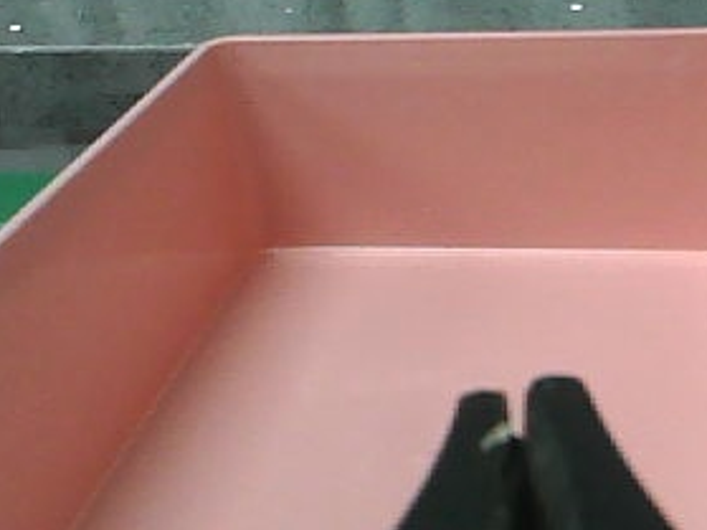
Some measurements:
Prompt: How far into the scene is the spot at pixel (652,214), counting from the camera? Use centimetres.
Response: Estimated at 52.1cm.

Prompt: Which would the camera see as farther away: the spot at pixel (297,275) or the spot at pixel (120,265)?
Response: The more distant is the spot at pixel (297,275).

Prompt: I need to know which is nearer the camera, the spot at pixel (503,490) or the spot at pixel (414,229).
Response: The spot at pixel (503,490).

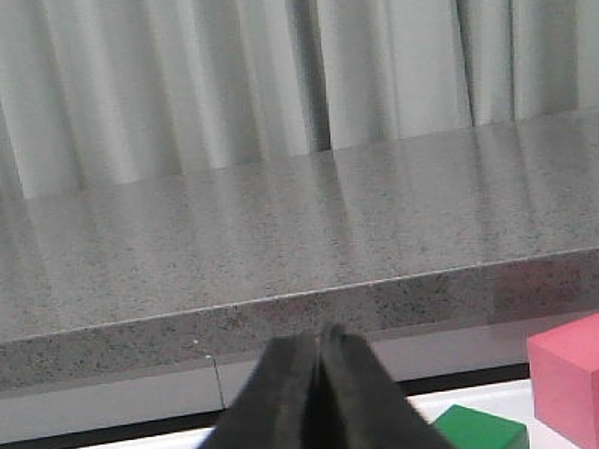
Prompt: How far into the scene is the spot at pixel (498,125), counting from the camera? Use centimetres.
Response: Estimated at 109.6cm.

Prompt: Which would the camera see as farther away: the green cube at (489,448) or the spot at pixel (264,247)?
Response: The more distant is the spot at pixel (264,247).

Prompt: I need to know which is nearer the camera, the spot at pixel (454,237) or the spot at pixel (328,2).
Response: The spot at pixel (454,237).

